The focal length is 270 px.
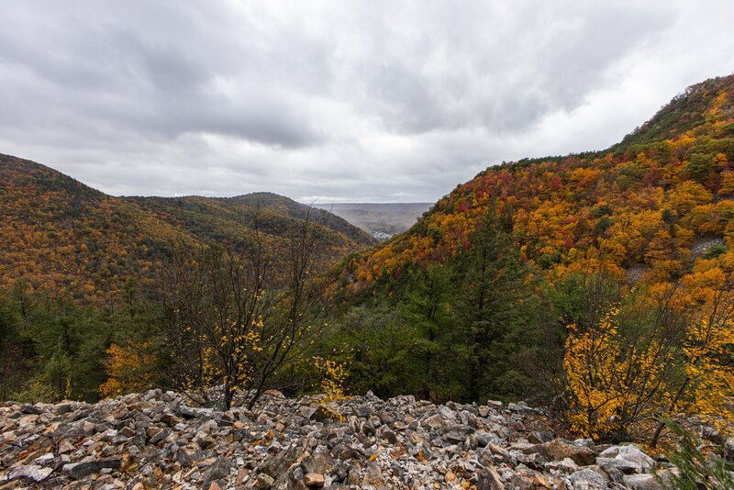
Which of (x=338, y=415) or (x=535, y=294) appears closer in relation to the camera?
(x=338, y=415)

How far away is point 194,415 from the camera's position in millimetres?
6273

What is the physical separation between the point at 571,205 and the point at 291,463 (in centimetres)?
5861

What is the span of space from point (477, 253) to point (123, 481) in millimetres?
15105

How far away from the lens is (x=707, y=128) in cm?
4972

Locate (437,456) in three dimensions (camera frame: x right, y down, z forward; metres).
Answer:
(1.37, 4.12, 5.25)

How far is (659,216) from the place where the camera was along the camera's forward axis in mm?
30328

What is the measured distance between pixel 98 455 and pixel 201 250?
7304 mm

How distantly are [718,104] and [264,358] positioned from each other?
362 ft

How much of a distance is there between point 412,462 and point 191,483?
3.70m

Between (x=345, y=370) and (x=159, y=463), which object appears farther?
(x=345, y=370)

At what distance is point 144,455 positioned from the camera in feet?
15.6

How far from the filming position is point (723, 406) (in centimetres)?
786

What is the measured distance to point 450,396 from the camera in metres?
13.3

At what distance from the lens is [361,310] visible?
79.6 feet

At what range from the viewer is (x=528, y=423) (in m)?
8.52

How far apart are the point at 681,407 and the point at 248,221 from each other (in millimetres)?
12833

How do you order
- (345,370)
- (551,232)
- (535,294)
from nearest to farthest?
(345,370) → (535,294) → (551,232)

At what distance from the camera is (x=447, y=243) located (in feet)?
171

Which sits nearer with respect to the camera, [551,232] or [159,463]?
[159,463]

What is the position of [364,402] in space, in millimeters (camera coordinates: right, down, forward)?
(-83, 5693, 9758)

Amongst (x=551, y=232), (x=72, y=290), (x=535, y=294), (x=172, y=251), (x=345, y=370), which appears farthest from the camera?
(x=72, y=290)

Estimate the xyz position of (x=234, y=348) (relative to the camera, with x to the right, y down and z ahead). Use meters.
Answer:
(-3.85, 3.00, 7.83)
